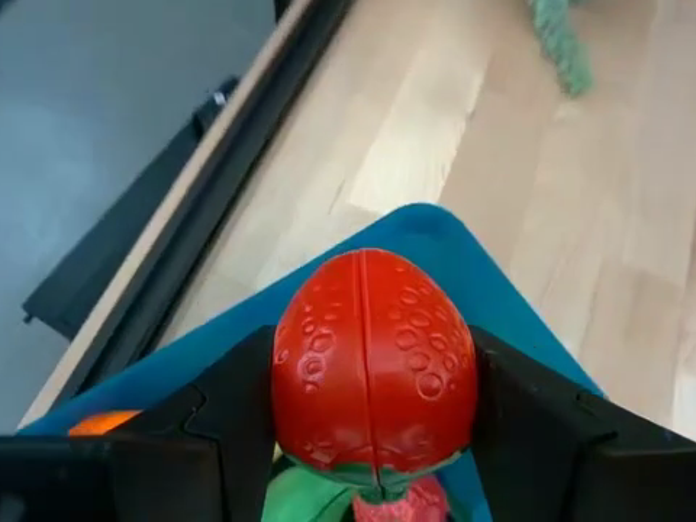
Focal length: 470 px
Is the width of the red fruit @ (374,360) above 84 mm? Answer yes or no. No.
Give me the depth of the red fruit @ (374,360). 76 mm.
